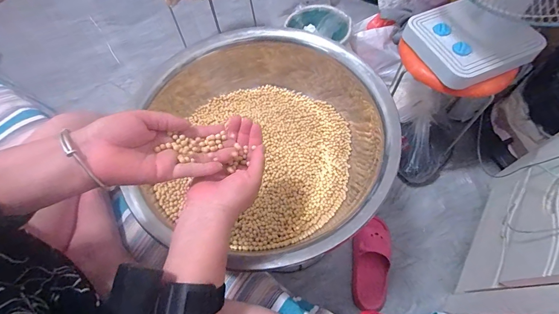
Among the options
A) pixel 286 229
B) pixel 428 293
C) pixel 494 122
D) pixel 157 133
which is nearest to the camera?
pixel 157 133

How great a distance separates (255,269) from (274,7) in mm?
1508

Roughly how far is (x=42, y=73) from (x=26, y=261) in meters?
1.353

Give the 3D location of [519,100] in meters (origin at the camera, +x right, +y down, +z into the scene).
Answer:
(0.757, -0.178, 0.911)

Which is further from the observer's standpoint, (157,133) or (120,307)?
(157,133)

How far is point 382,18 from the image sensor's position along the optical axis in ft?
3.623

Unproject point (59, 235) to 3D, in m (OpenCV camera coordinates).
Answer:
(-0.323, 0.116, 0.426)

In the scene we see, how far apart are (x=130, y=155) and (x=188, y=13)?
1.515 metres

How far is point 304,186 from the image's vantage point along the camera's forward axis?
1.803 feet

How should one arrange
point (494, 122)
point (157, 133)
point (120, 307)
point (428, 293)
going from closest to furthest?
point (120, 307) → point (157, 133) → point (428, 293) → point (494, 122)

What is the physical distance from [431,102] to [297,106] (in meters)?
0.542

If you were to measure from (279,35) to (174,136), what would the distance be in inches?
14.44

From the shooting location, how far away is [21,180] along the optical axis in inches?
9.94

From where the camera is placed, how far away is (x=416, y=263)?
2.944 ft

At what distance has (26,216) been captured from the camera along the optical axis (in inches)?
10.94

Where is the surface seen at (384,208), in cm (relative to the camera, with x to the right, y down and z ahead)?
(36.2, 17.9, 99.5)

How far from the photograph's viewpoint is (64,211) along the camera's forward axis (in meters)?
0.445

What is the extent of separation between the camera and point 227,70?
651 mm

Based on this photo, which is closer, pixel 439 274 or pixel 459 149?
pixel 439 274

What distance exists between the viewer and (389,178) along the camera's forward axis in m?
0.436

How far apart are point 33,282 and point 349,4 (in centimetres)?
167.4

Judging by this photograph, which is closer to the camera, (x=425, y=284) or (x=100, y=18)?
(x=425, y=284)

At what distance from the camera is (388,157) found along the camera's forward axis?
1.517 ft
